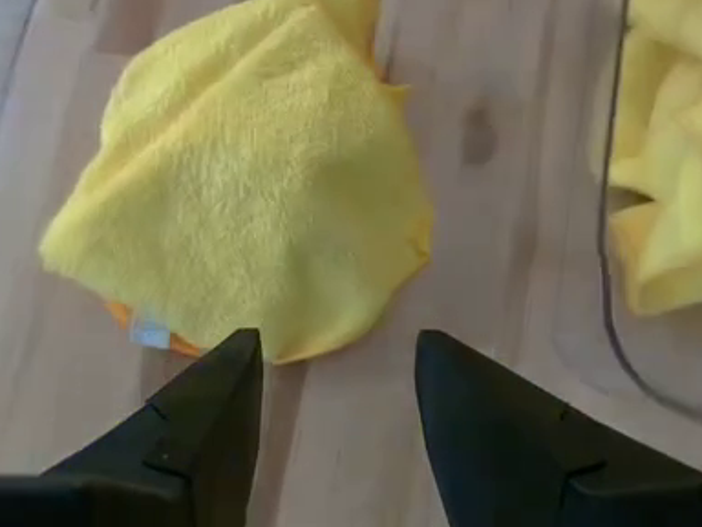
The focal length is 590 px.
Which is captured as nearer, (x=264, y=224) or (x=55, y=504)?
(x=55, y=504)

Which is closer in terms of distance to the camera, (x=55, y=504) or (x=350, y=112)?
(x=55, y=504)

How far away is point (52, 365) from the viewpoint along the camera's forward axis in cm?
30.7

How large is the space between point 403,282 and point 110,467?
248 millimetres

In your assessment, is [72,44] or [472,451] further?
[72,44]

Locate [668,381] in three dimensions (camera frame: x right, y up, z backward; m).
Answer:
(0.145, -0.054, -0.288)

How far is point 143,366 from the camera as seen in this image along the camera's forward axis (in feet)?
1.00

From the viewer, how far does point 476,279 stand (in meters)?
0.30

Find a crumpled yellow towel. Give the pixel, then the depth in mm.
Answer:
[242, 180], 253 mm

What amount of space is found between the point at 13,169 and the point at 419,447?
279 millimetres

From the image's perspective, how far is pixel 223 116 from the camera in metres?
0.26

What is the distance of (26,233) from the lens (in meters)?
0.33

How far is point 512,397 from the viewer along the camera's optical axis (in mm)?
80

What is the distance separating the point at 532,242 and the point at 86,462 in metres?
0.28

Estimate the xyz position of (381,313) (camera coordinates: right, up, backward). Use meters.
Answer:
(0.014, -0.024, -0.286)

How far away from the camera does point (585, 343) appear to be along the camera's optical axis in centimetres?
29.4

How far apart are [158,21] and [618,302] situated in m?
0.30

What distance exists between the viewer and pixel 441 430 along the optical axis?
0.10 m
